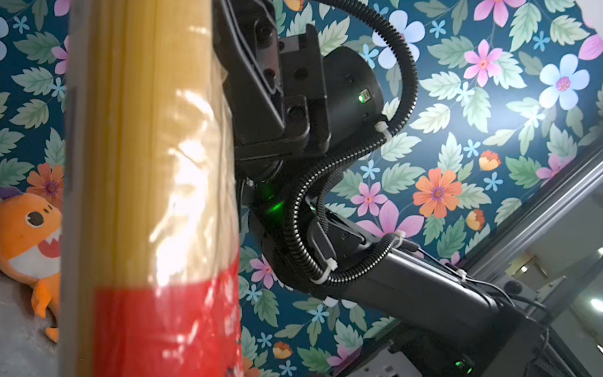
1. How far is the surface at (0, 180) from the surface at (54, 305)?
27.1cm
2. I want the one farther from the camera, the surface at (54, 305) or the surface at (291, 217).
the surface at (54, 305)
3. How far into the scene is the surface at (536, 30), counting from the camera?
75.5cm
